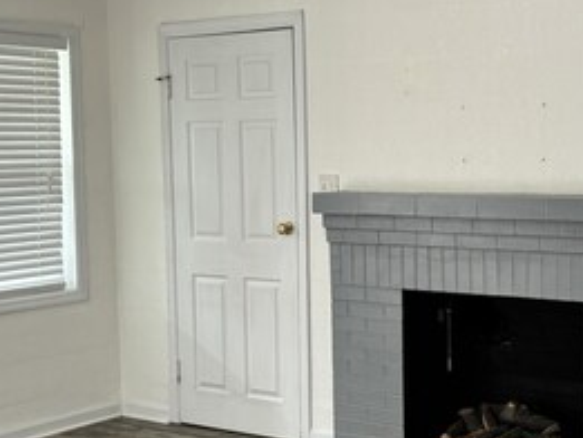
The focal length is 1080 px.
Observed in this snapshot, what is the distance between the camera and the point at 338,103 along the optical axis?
16.1ft

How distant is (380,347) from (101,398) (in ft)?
6.07

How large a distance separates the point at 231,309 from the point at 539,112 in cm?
193

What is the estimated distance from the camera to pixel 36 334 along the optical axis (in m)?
5.51

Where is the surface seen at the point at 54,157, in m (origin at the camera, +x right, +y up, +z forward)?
(-1.17, 0.31, 5.62)

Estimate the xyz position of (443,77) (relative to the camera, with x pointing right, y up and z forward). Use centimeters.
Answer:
(65, 60, 455)

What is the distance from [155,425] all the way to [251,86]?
72.2 inches

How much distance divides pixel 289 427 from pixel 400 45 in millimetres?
1903

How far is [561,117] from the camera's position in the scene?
13.8 feet

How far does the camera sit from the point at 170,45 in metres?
5.52

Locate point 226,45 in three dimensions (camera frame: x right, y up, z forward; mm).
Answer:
(-302, 833, 5288)

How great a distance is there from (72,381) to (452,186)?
92.0 inches

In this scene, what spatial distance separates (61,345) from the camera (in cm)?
562

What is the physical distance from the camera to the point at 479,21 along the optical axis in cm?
441

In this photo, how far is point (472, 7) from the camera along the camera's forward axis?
4428 mm

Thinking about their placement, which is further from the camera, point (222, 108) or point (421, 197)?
point (222, 108)

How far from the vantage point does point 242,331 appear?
536 cm

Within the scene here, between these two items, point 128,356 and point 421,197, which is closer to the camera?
point 421,197

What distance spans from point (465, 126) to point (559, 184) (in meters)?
0.50

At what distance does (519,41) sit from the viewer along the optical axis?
169 inches
